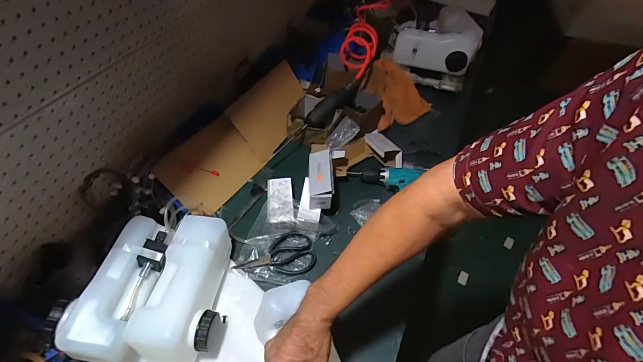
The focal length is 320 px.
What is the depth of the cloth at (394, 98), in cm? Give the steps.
Edges: (385, 57), (406, 125)
True span ≈ 23.8 cm
Apparent span = √((406 − 385)² + (125 − 57)²) = 71 px
Distance = focal length × true span / apparent span = 320 × 23.8 / 71 = 107.3 cm
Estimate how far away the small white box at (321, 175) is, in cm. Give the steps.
Edges: (320, 150), (322, 209)
True span ≈ 14.8 cm
Apparent span = √((322 − 320)² + (209 − 150)²) = 59 px
Distance = focal length × true span / apparent span = 320 × 14.8 / 59 = 80.3 cm
